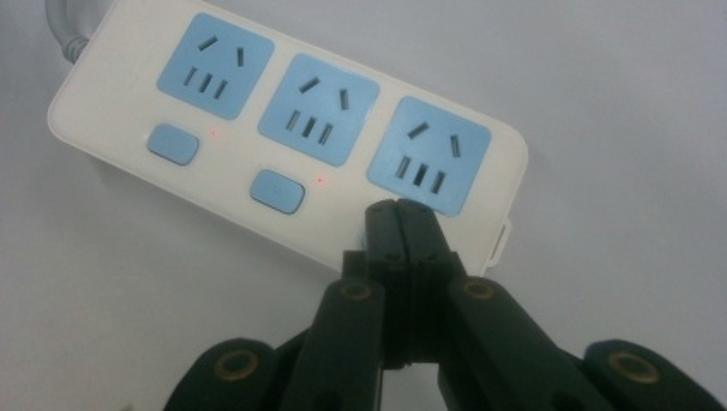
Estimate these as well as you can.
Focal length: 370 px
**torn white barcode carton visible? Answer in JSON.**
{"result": false}

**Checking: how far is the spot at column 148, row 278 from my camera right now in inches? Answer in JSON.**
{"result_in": 6.1}

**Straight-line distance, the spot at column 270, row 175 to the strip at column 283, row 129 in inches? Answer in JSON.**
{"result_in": 0.7}

